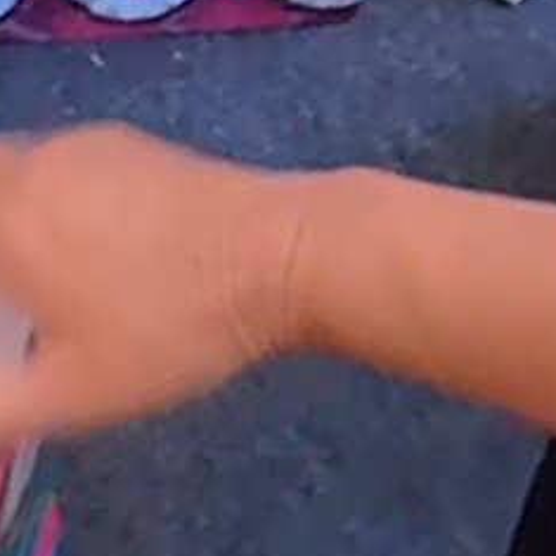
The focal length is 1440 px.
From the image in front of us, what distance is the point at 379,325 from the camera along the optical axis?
0.362 metres

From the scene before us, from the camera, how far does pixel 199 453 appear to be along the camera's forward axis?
830 millimetres

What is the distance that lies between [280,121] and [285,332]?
611 millimetres

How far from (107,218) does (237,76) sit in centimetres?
62.6

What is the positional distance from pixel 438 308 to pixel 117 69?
656mm

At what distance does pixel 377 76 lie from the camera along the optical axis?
101.3 centimetres

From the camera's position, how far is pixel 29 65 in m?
0.963

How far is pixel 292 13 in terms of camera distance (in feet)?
3.306

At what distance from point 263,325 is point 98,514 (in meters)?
0.447

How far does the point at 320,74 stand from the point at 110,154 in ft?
2.032

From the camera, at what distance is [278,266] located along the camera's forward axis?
1.198 feet

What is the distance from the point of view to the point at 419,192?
37.3 centimetres

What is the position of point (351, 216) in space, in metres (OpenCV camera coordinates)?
(0.019, -0.016, 0.371)

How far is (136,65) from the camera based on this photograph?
38.57 inches

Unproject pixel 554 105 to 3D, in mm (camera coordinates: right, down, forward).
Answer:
(191, -120, 1013)

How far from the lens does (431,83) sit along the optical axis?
1015 millimetres

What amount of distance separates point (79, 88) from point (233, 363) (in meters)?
0.622

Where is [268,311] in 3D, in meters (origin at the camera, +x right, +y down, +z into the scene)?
(-0.003, 0.008, 0.369)
